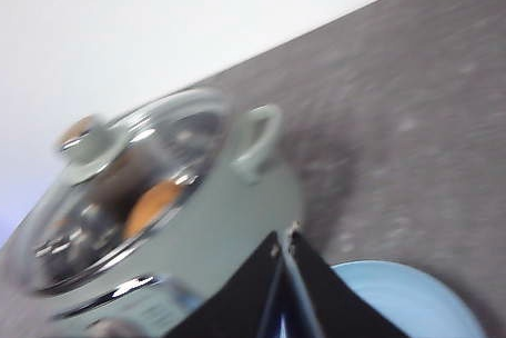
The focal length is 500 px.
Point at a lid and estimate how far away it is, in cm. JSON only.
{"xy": [105, 224], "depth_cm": 50.6}
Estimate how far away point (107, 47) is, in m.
0.935
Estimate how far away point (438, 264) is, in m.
0.363
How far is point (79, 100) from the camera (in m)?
1.036
